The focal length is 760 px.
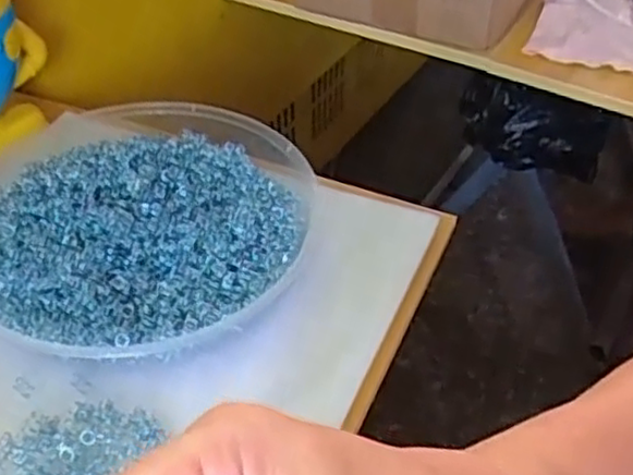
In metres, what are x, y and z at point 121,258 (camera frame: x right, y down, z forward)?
(-0.125, 0.014, 0.483)

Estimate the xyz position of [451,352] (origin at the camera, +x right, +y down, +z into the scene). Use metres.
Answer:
(0.211, 0.180, 1.202)

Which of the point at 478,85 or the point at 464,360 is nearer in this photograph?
the point at 478,85

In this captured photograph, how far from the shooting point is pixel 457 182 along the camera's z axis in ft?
4.83

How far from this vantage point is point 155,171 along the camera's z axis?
541 mm

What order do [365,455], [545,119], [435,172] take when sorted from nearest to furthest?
[365,455], [545,119], [435,172]

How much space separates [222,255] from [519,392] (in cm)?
79.6

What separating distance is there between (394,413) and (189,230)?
2.201ft

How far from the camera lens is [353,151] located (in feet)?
5.12

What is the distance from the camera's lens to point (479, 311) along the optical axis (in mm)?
1264

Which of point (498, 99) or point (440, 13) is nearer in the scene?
point (440, 13)

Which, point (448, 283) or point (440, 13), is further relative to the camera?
point (448, 283)

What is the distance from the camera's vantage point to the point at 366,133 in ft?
4.93

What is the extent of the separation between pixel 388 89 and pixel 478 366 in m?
0.51

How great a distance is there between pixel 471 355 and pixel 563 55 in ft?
1.89

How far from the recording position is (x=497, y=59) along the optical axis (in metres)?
0.73

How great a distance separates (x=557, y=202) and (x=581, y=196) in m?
0.04

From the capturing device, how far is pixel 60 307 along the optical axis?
1.475 feet

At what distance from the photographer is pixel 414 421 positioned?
109.8cm

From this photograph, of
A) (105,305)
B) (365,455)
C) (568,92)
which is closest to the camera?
(365,455)

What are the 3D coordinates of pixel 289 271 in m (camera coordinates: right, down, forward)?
(-0.017, 0.022, 0.476)

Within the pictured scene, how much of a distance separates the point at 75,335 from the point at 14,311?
0.143 ft

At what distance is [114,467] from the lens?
394 millimetres
